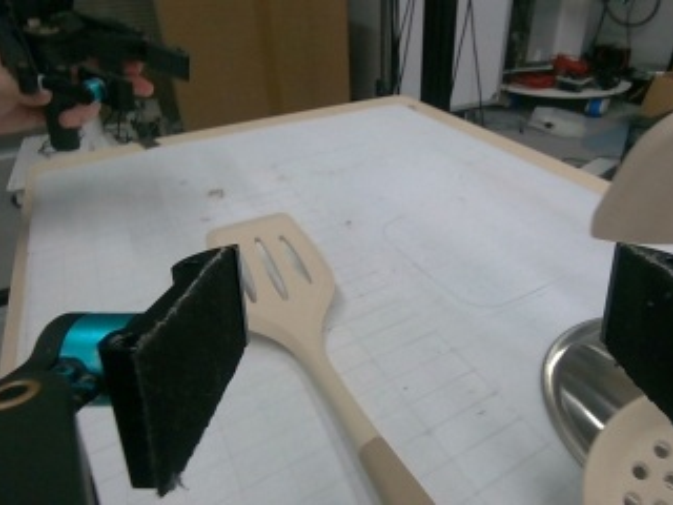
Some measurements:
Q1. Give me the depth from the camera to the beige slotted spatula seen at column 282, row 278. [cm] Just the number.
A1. 31.4

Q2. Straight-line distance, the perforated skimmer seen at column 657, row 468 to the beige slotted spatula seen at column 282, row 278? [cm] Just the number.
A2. 22.9

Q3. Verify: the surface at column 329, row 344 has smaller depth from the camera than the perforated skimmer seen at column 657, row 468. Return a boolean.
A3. False

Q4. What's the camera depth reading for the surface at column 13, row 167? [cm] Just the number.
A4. 230.4

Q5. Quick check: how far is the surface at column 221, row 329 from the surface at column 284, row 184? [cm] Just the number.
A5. 42.6

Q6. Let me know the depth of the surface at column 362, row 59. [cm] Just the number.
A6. 230.2

